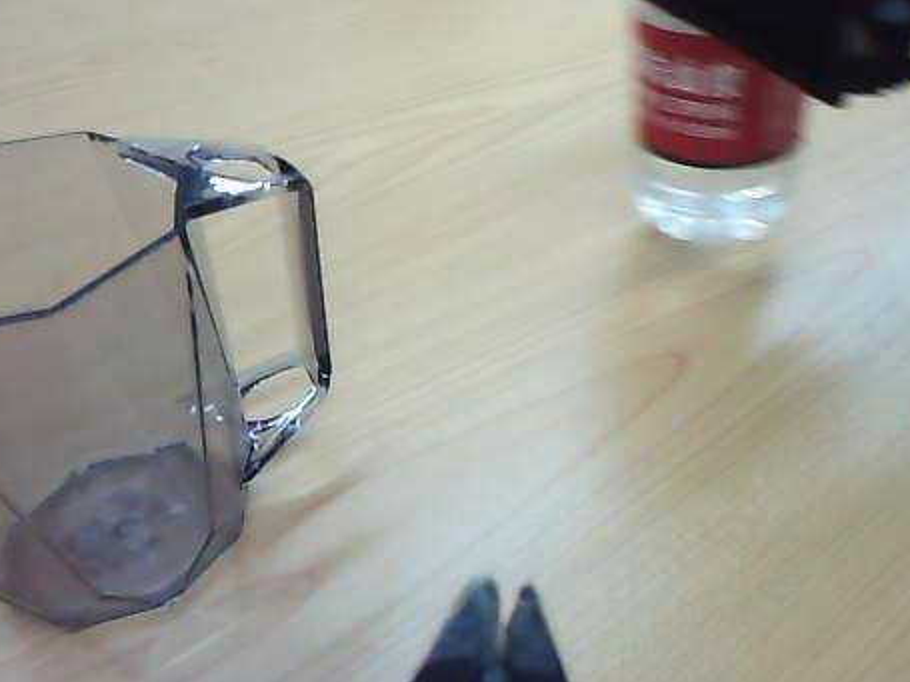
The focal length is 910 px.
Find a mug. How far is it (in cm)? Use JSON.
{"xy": [103, 449], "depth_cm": 19.7}
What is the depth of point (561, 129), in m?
0.452
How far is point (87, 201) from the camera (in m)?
0.228
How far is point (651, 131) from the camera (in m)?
0.337
